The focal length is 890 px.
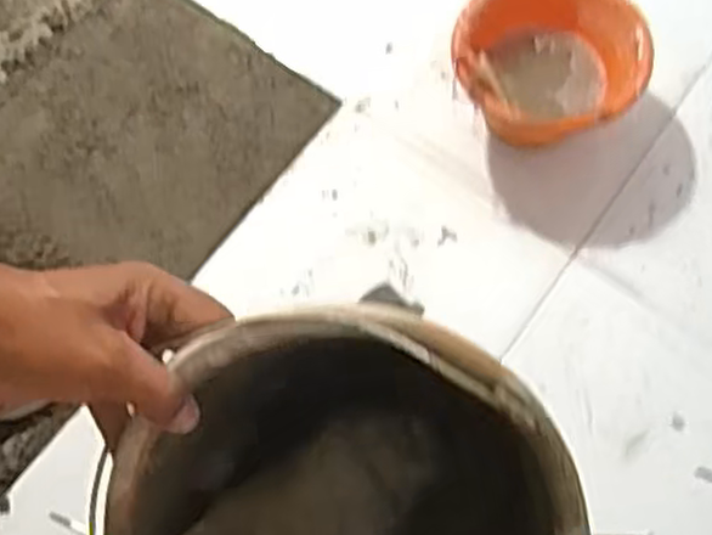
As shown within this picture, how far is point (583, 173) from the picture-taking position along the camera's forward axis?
49.65 inches

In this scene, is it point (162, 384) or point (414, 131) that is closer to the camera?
point (162, 384)

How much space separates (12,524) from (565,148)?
2.912ft

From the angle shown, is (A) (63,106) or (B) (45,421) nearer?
(B) (45,421)

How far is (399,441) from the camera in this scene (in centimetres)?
49.3

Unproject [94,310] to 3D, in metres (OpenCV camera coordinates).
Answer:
(-0.124, 0.020, 0.431)

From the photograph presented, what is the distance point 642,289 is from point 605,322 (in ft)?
0.236

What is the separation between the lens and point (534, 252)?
4.125ft

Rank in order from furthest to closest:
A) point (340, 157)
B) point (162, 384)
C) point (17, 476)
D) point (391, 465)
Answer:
point (340, 157), point (17, 476), point (391, 465), point (162, 384)

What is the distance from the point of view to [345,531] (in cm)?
48.6

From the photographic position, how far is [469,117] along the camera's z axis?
1305 mm

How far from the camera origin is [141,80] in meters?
1.348

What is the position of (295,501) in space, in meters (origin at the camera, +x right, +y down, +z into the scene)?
(-0.032, 0.125, 0.485)

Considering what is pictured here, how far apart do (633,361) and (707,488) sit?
0.185m

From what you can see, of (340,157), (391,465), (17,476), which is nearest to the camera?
(391,465)

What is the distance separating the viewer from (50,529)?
3.710ft

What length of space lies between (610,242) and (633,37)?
286mm

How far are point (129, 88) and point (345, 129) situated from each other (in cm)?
33.3

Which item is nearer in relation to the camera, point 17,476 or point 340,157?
point 17,476

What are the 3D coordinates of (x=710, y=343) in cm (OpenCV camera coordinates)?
(49.2, 10.5, 122.6)

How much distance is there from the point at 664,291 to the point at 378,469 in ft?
2.864

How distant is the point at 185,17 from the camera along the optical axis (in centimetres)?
138.9

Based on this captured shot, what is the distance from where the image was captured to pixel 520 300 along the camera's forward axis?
1.244 m
